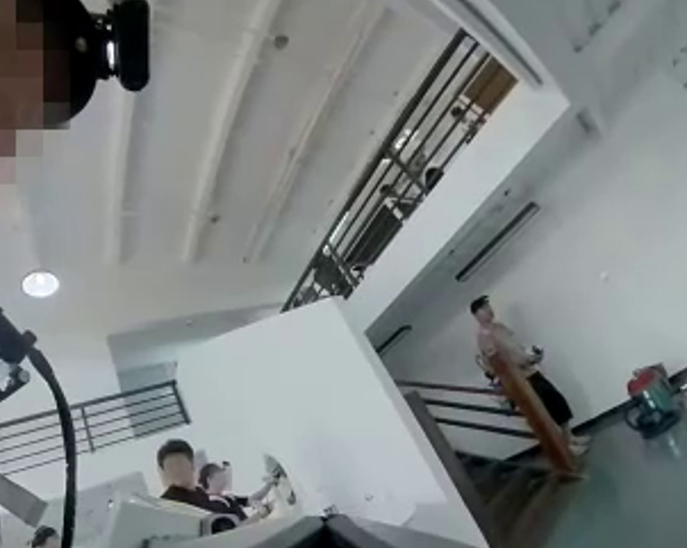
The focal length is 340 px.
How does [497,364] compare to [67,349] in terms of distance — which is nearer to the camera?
[497,364]

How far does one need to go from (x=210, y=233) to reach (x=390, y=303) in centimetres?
561.4

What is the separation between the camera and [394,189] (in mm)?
4872

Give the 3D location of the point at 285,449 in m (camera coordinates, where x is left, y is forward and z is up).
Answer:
(0.649, 3.438, -1.929)

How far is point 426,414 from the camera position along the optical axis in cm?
242.4

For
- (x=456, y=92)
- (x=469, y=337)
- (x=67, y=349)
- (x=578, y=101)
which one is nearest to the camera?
(x=578, y=101)

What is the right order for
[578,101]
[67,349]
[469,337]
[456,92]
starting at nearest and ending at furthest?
[578,101], [456,92], [469,337], [67,349]

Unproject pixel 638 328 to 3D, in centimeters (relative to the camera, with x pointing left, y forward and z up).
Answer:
(-371.7, 358.8, -49.3)

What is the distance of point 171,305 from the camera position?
8568mm

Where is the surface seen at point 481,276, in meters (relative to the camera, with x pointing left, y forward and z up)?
(-2.102, 5.154, 0.015)

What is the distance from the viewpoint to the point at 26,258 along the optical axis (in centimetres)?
602.7

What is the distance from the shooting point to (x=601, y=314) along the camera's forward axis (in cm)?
393.4

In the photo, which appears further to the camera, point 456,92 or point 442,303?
point 442,303

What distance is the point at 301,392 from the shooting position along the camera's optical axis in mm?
3142

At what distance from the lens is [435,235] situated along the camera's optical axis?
4167mm

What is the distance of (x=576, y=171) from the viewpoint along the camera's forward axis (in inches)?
162.92

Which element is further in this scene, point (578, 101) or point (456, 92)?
point (456, 92)

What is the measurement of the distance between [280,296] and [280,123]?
531.6cm

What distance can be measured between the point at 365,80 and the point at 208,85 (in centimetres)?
319.0

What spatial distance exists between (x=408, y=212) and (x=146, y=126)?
5.14m

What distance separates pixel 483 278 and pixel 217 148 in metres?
5.63

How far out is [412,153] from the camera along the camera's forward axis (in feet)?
15.72

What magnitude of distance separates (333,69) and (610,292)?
6.32 metres
